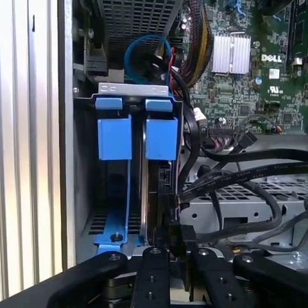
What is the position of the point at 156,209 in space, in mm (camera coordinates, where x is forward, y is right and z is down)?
(175, 2, 38)

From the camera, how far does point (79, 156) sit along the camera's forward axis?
0.602ft

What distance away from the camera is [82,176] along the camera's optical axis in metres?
0.199

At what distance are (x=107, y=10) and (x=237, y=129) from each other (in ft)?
0.664

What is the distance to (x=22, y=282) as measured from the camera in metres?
0.314

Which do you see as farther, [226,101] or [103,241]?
[226,101]

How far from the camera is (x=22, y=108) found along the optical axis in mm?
294

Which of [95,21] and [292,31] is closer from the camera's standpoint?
[95,21]

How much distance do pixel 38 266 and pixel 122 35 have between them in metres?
0.288

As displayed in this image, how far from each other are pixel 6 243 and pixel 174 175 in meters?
0.254

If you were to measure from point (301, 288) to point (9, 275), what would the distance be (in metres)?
0.338

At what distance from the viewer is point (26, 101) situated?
29.4 centimetres

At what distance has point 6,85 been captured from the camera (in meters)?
0.289

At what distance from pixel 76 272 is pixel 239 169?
0.799 feet

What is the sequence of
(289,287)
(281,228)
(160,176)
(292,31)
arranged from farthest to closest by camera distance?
1. (292,31)
2. (281,228)
3. (160,176)
4. (289,287)

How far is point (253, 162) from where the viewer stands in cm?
32.6

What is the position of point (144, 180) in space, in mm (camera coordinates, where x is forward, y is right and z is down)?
(173, -6, 18)

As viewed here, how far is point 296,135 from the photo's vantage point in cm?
33.2

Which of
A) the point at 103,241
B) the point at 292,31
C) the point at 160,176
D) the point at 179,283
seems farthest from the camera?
the point at 292,31

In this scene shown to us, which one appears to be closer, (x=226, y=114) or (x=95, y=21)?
(x=95, y=21)

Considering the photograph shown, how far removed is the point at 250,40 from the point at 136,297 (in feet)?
0.978

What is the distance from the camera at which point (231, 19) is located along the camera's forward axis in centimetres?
29.3

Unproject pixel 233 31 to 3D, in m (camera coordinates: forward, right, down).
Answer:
(0.294, 0.092, -0.143)
